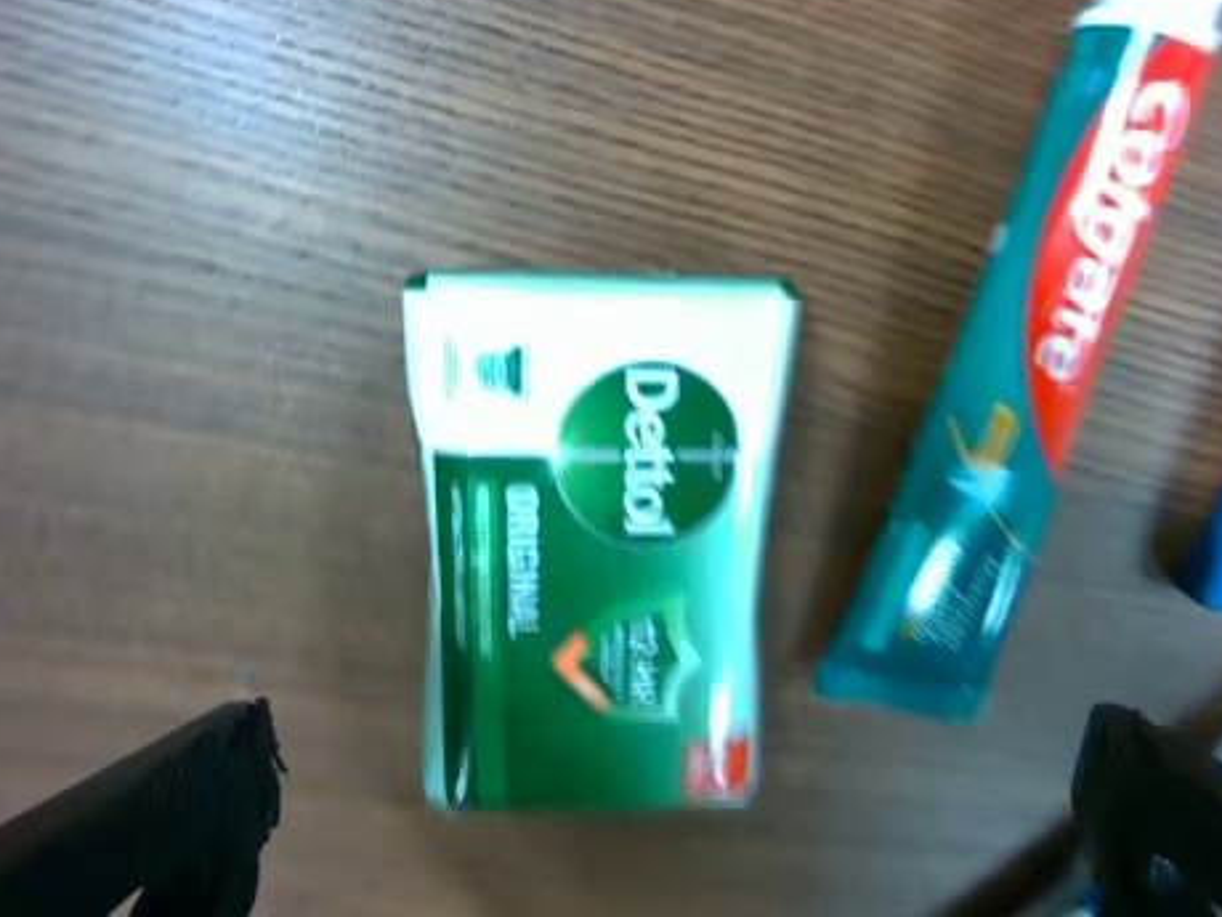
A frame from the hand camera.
### Suppose a bug flipped the camera feed horizontally. Would the toothpaste tube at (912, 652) then show up to the left or right of the green soap pack?
Left

### If I tell you to grab whichever is farther right in the image, which do you take, the toothpaste tube or the green soap pack?
The toothpaste tube

